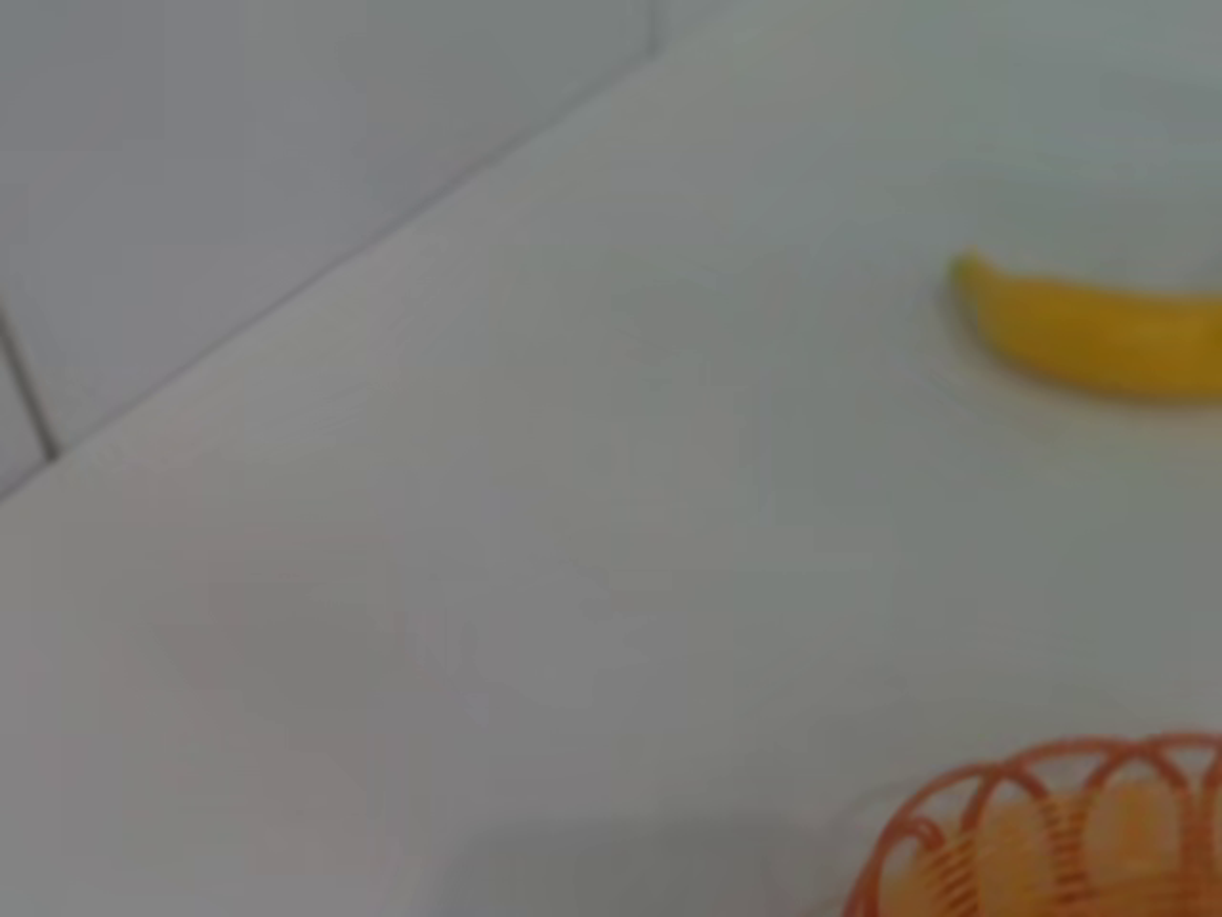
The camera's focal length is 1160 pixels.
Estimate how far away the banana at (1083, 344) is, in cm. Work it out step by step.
True size ≈ 3.9 cm
Edges: (1076, 389), (1093, 285)
Size in the image = √((1093 - 1076)² + (389 - 285)²) = 105 px
Depth = focal length · true size / size in the image = 1160 · 3.9 / 105 = 43.1 cm
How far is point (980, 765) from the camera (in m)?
0.32
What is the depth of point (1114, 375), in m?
0.43
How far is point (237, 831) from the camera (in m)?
0.32
